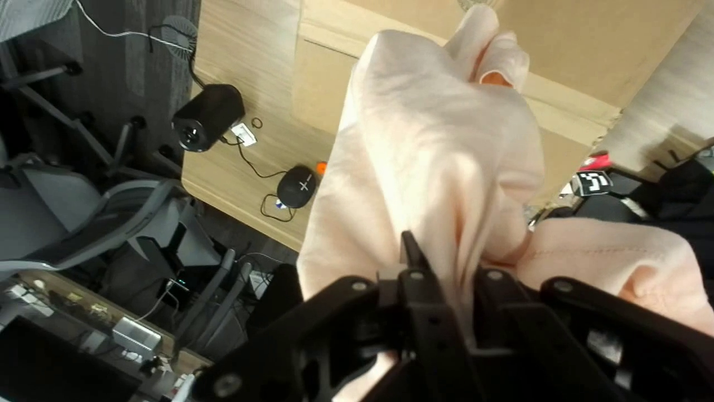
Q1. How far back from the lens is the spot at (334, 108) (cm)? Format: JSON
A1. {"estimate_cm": 67.8}

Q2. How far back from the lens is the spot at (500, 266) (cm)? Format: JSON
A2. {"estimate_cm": 16.0}

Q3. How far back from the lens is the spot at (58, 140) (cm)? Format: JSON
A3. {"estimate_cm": 272.2}

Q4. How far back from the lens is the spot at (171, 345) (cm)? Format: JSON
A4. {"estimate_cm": 246.0}

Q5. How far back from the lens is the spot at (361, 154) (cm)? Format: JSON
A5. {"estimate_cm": 18.5}

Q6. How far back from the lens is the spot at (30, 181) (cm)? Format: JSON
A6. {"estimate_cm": 222.2}

